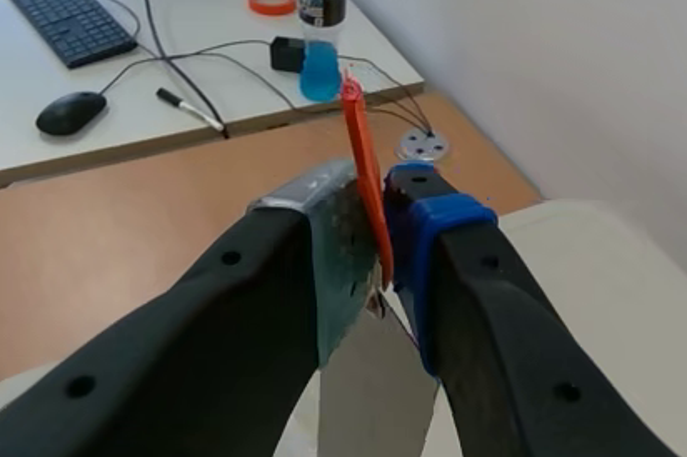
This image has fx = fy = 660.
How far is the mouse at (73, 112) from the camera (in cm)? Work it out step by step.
Real size ≈ 9.7 cm
Edges: (40, 129), (104, 97)
Size in the image = √((104 − 40)² + (129 − 97)²) = 72 px
Distance from the camera = focal length × real size ÷ size in the image = 660 × 9.7 ÷ 72 = 88.9 cm
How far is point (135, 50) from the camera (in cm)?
107.6
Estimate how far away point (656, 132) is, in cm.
73.8
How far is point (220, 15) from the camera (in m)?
1.196
